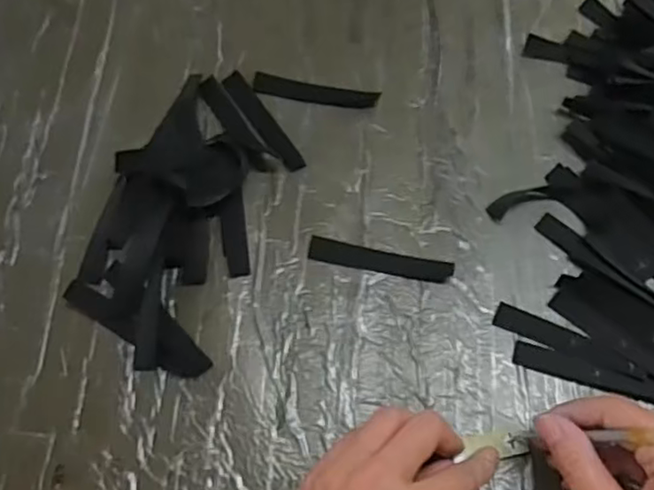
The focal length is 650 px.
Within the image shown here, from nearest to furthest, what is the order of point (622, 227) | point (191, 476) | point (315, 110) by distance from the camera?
point (191, 476)
point (622, 227)
point (315, 110)

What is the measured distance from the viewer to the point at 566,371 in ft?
1.23

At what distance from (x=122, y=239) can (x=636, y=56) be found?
373 millimetres

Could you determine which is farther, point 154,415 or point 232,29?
point 232,29

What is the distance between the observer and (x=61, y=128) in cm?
45.7

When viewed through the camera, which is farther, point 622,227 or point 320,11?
point 320,11

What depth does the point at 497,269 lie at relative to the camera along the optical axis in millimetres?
405

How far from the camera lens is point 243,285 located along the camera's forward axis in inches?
15.94

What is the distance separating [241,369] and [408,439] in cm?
11.5

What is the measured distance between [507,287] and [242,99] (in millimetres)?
223

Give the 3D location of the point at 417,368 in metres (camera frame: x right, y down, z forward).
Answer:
(0.054, 0.073, 0.382)

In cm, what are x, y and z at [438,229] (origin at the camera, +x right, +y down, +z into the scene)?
(7.3, -1.0, 41.9)

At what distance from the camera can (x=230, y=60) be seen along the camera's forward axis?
18.71 inches

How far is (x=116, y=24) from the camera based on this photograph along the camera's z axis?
0.49 m

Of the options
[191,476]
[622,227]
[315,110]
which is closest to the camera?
[191,476]

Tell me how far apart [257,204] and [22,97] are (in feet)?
0.63

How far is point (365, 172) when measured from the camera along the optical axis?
1.430 feet

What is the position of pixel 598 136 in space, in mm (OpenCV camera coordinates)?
(184, -73, 433)

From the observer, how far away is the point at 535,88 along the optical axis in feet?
1.50

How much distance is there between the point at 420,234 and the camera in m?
0.42

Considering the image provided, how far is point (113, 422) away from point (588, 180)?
332 mm

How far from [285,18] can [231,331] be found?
0.25 m

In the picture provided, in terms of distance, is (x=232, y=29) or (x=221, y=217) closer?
(x=221, y=217)
